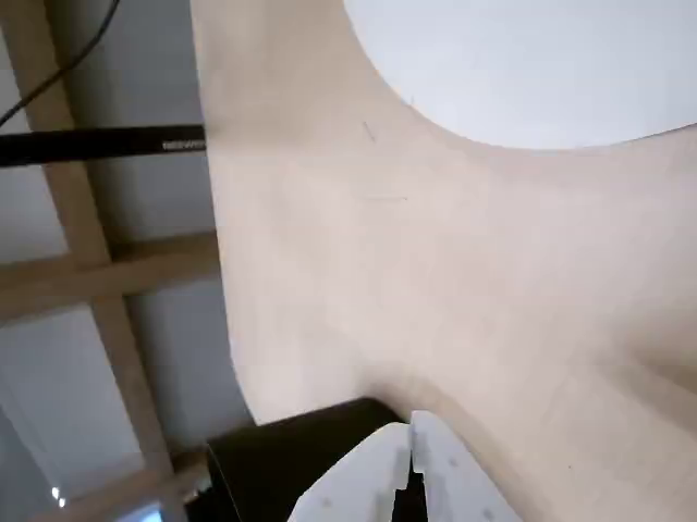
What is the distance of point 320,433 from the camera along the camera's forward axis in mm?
170

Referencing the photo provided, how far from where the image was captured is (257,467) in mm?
150

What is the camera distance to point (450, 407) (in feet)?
0.519

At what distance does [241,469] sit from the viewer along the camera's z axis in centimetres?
14.8

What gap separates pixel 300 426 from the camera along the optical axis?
17.4 cm

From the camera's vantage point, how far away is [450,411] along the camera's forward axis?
0.159 m

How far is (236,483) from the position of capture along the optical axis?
14.3 centimetres

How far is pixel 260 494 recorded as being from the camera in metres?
0.140
